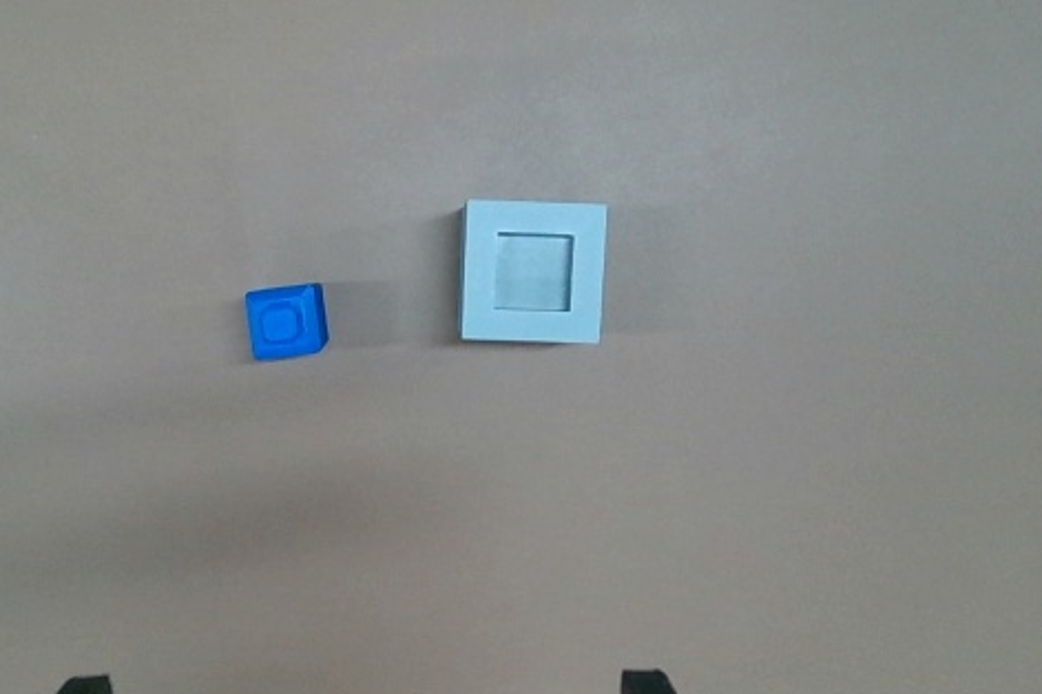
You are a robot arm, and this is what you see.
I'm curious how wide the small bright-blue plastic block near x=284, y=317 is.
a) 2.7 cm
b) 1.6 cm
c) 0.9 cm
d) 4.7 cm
d
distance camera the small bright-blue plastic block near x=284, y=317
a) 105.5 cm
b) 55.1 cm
b
